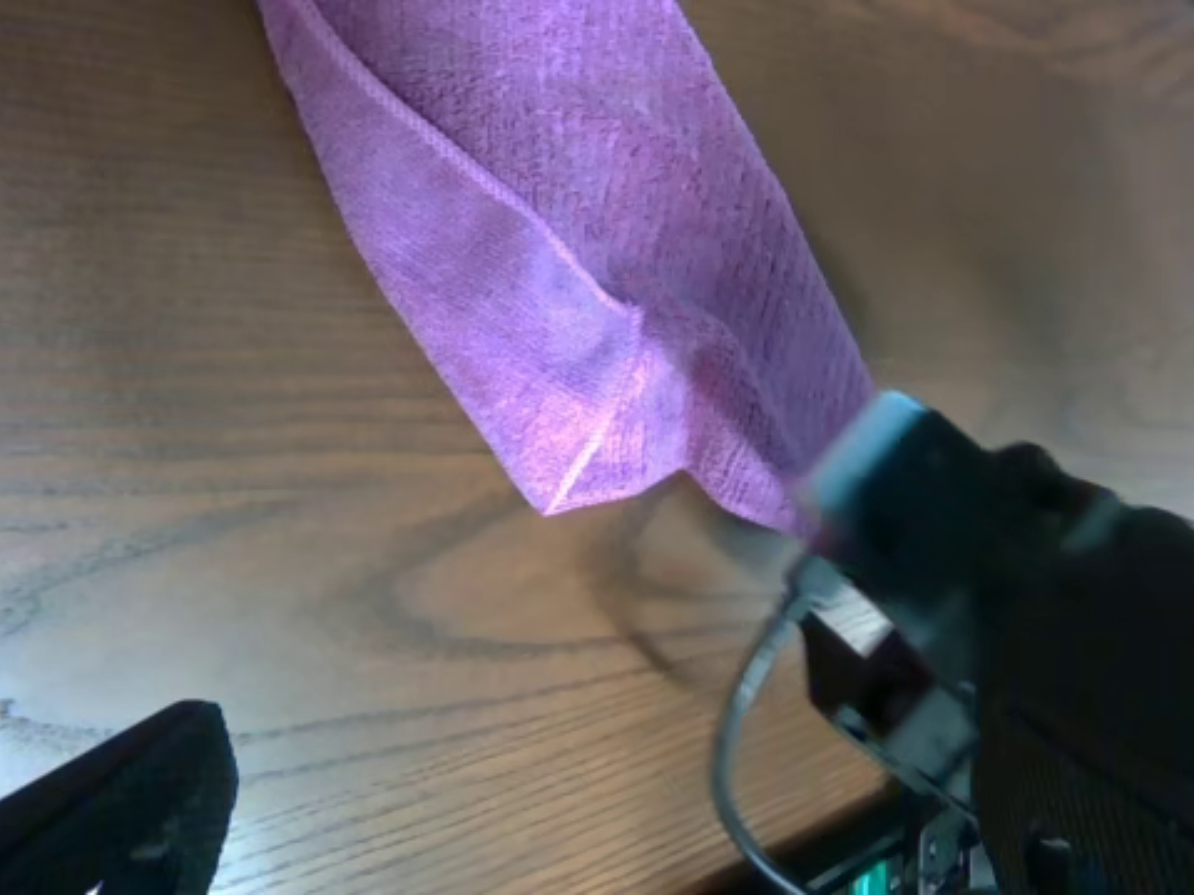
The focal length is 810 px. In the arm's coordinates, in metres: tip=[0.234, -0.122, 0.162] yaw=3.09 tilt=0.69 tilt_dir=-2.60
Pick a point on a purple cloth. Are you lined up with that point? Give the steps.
Purple cloth: pixel (563, 200)
Spot straight below the gripper: (251, 518)
Error right in the image ≈ 0.099 m
Error up in the image ≈ 0.101 m
Image right, in the arm's axes = (cos(yaw), sin(yaw)) = (cos(3.09), sin(3.09)) = (-0.999, 0.052)
Image up, in the arm's axes = (-sin(yaw), cos(yaw)) = (-0.052, -0.999)
Move = error right * image right + error up * image up = 0.099 * (-0.999, 0.052) + 0.101 * (-0.052, -0.999) = (-0.104, -0.096) m
Target = tip + move = (0.234, -0.122) + (-0.104, -0.096) = (0.130, -0.218) m
Length of the move = sqrt((-0.104)^2 + (-0.096)^2) = 0.142 m
Lined up (within 0.02 m)? 0.142 >= 0.02, so no
